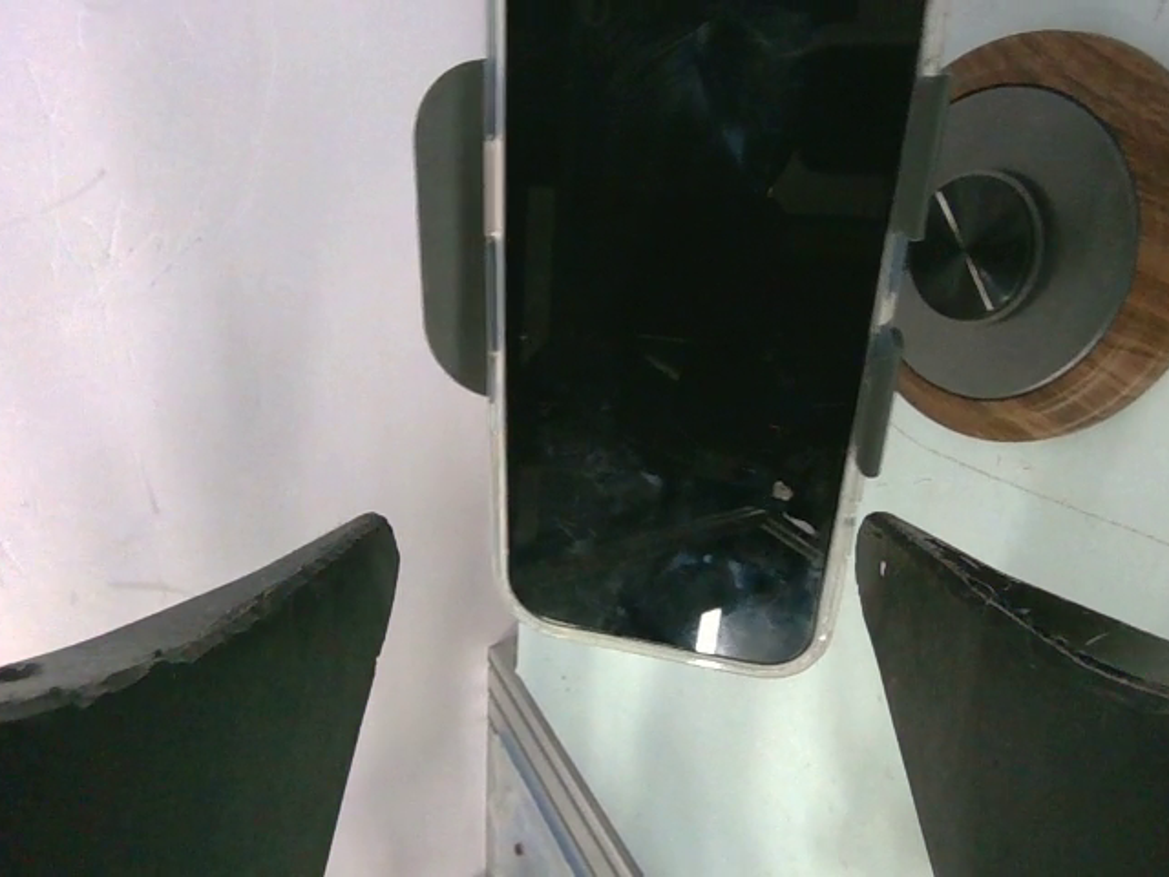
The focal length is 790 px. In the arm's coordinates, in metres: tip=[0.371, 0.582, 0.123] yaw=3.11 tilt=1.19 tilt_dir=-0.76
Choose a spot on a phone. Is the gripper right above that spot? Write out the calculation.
Phone: at (696, 119)
Where the gripper would land: (708, 518)
Gap right in the image ≈ 0.008 m
Gap up in the image ≈ 0.073 m
Image right, in the arm's axes = (cos(yaw), sin(yaw)) = (cos(3.11), sin(3.11)) = (-1.000, 0.032)
Image up, in the arm's axes = (-sin(yaw), cos(yaw)) = (-0.032, -1.000)
Move = gap right × image right + gap up × image up = 0.008 × (-1.000, 0.032) + 0.073 × (-0.032, -1.000) = (-0.010, -0.073) m
New position = tip + move = (0.371, 0.582) + (-0.010, -0.073) = (0.361, 0.509) m
Distance to move = √((-0.010)² + (-0.073)²) = 0.074 m
Lined up (within 0.02 m)? 0.074 ≥ 0.02, so no
